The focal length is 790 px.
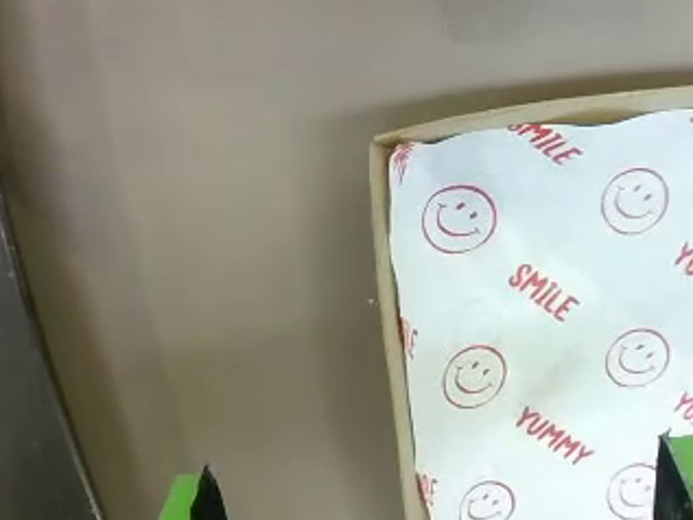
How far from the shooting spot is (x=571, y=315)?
200mm

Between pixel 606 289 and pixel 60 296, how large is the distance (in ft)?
0.479

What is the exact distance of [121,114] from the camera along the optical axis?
19.1cm

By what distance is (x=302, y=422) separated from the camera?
21.4 centimetres

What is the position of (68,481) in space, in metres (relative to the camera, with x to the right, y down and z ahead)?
(-0.084, 0.066, 0.223)

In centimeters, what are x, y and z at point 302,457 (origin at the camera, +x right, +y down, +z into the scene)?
(-1.3, 5.5, 21.8)

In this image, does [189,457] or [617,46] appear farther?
[189,457]

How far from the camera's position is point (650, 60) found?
179 millimetres

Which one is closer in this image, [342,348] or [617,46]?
[617,46]

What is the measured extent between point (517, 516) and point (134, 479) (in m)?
0.113

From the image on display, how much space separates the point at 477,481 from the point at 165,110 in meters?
0.131

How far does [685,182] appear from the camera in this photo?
0.187 meters

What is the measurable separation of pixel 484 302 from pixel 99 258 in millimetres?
101

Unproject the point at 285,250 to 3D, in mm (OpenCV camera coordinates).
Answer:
(-16, -2, 199)

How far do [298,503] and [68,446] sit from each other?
0.069 metres

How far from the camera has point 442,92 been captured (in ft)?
0.607

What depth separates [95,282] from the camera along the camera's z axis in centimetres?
20.5

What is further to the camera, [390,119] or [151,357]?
[151,357]

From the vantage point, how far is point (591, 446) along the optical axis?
0.212m

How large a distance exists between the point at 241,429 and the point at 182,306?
3.8 cm

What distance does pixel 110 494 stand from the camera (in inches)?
8.91
